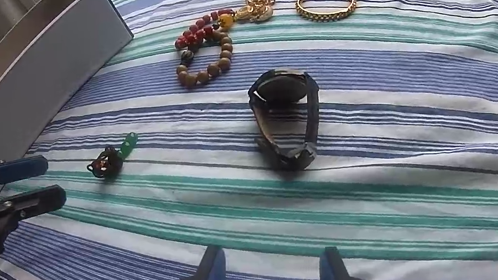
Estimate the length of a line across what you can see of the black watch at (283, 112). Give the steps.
Physical span ≈ 7.1 cm
Edge pixels: (283, 69), (283, 169)
Span in pixels = 169 - 69 = 100 px
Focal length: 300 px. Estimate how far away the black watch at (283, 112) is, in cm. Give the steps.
Depth = focal length × physical span / span in pixels = 300 × 7.1 / 100 = 21.3 cm
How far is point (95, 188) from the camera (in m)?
0.237
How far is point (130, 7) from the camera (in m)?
0.407
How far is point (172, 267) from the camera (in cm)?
18.9
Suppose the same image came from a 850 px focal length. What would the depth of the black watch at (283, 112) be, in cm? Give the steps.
Depth = focal length × physical span / span in pixels = 850 × 7.1 / 100 = 60.4 cm
